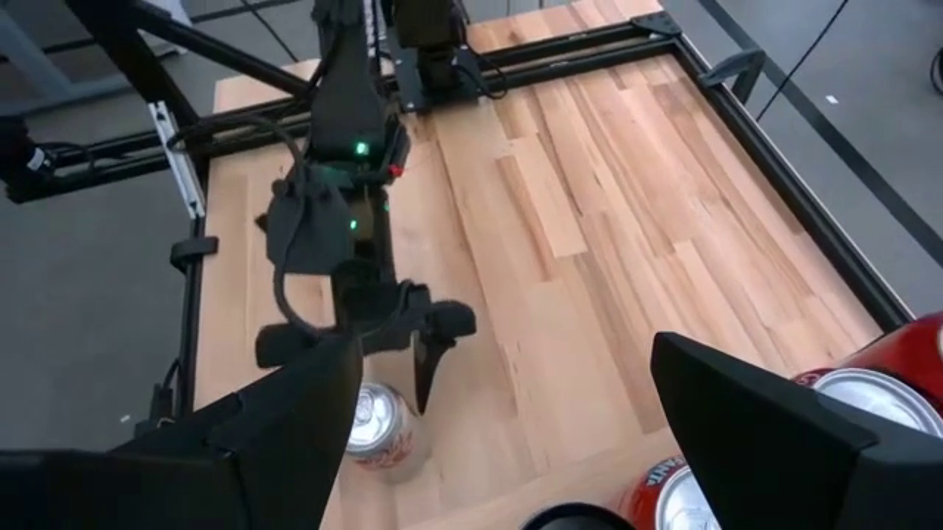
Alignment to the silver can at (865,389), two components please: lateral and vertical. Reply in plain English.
About 16.7 centimetres to the right and 6.9 centimetres down.
